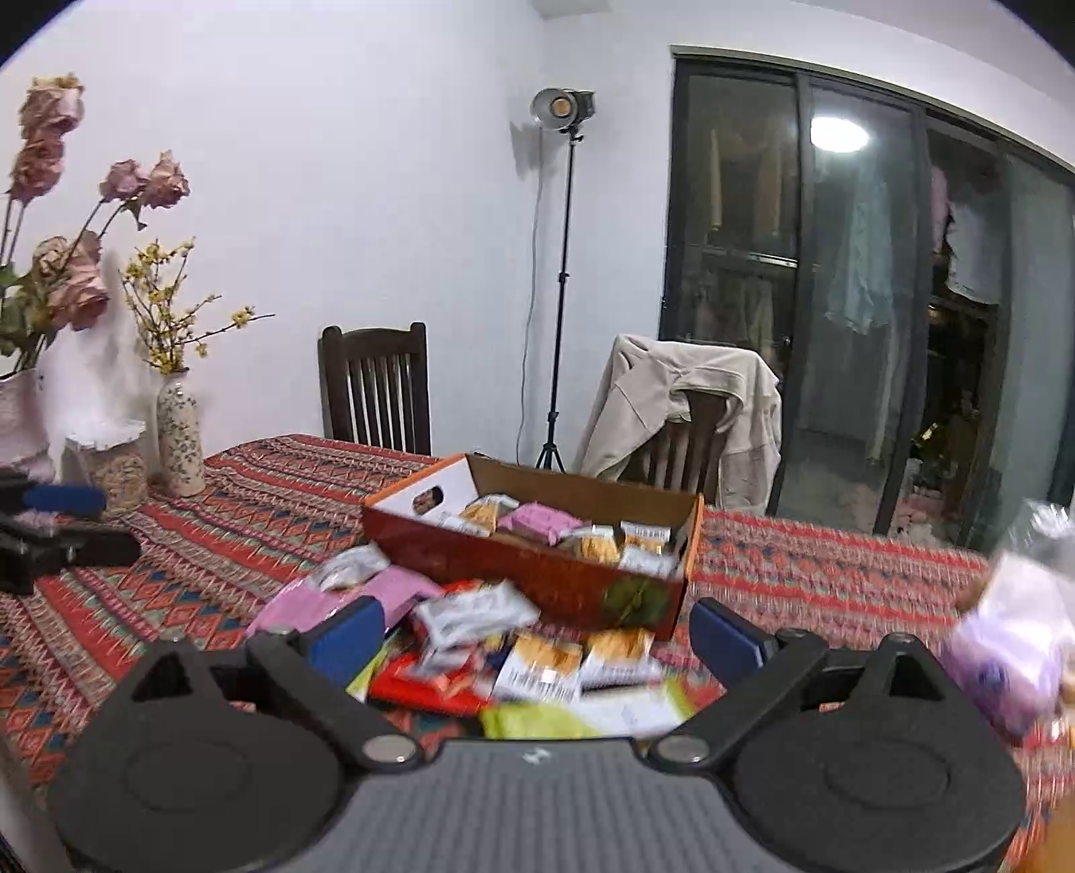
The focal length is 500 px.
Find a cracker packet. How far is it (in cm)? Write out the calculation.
Location: (595, 540)
Edge pixels: (565, 534), (618, 548)
Size in pixels = sqrt((618 - 565)**2 + (548 - 534)**2) = 55 px
Real size ~ 6.2 cm
Depth = focal length * real size / size in pixels = 500 * 6.2 / 55 = 56.4 cm
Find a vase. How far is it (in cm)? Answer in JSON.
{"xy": [177, 410], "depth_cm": 58.8}
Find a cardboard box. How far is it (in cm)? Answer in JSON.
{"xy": [576, 592], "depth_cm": 42.8}
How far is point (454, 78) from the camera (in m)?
1.191
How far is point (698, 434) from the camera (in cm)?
136.3
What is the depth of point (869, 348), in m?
1.909
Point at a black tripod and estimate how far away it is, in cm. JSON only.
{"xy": [550, 452], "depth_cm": 209.0}
